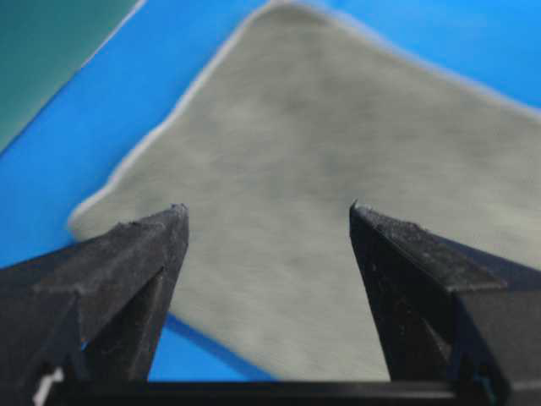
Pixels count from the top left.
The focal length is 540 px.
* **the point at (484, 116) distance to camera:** 0.327 meters
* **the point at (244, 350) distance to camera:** 0.251 meters
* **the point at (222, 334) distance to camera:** 0.254 meters
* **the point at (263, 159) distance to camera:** 0.302 meters
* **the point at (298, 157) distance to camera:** 0.304 meters
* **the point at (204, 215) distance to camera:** 0.283 meters
